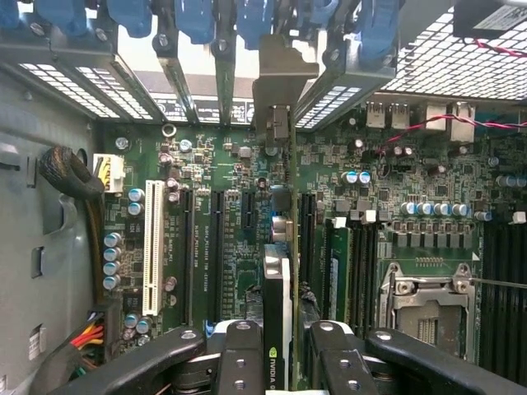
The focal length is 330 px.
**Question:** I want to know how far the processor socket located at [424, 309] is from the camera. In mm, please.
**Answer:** Around 236 millimeters.

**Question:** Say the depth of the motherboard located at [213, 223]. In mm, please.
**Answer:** Around 218 millimeters.

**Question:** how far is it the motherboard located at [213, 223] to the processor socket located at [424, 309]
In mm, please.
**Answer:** Around 166 millimeters.

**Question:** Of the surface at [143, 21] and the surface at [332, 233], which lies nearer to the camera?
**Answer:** The surface at [143, 21].

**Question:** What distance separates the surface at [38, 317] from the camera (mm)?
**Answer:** Around 155 millimeters.

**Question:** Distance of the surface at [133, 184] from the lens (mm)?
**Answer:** Around 216 millimeters.

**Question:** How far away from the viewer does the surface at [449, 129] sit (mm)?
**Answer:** Around 210 millimeters.

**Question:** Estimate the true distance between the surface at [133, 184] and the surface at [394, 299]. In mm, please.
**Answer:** Around 200 millimeters.

